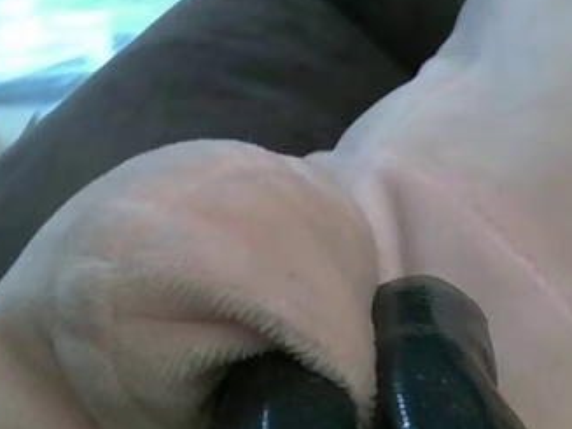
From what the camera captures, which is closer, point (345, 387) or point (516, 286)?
point (345, 387)

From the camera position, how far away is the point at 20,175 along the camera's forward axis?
37.6 centimetres

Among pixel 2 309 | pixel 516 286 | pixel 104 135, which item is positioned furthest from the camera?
pixel 104 135

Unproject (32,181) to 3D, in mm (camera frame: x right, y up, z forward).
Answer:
(-131, 17, 369)

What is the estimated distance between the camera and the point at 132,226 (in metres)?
0.072

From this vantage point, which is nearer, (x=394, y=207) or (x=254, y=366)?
(x=254, y=366)

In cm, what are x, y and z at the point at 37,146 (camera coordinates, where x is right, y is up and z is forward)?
(-13.9, 3.8, 40.0)

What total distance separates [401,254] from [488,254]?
0.047 ft

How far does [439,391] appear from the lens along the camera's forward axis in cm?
6.3

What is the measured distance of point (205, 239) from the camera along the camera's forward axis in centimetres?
7.1

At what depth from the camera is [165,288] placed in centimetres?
6.8

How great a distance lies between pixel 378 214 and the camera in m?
0.110

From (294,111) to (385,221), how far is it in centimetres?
35.9

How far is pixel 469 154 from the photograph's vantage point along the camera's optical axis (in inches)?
5.07

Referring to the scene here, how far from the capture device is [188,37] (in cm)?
50.8

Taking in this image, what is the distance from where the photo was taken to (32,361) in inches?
3.31

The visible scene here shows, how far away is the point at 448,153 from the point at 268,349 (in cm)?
7.4

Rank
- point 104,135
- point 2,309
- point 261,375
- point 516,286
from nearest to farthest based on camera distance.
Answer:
point 261,375
point 2,309
point 516,286
point 104,135

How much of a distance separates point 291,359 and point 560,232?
0.219 ft

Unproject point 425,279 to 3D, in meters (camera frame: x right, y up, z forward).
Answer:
(0.017, -0.008, 0.087)

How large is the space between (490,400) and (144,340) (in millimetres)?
34

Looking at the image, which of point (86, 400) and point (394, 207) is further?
point (394, 207)

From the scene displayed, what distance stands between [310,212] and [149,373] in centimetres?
2.5
